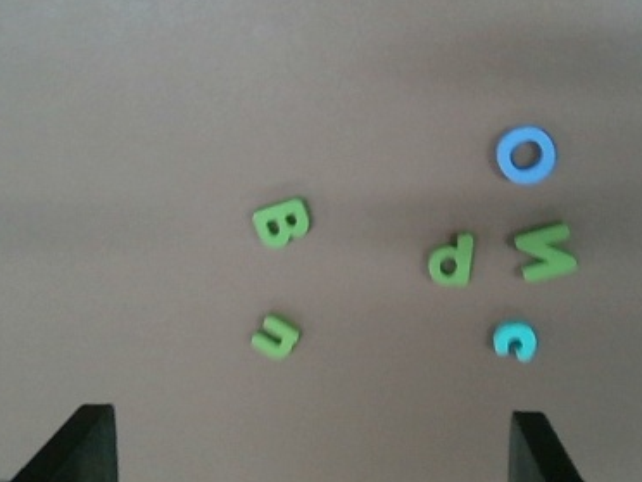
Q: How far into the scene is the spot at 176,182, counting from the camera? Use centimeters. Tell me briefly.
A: Roughly 40.0 centimetres from the viewpoint.
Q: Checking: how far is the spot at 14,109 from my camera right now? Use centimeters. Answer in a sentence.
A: I'd estimate 39.4 centimetres.
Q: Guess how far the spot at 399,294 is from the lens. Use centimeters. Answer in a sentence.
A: Its depth is about 41.2 centimetres.
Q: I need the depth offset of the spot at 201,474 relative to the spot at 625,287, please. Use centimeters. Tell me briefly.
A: Approximately 6.6 centimetres.
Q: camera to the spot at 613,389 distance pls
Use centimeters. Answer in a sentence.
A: It's roughly 42.1 centimetres from the lens.
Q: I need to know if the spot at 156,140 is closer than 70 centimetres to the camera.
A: Yes.
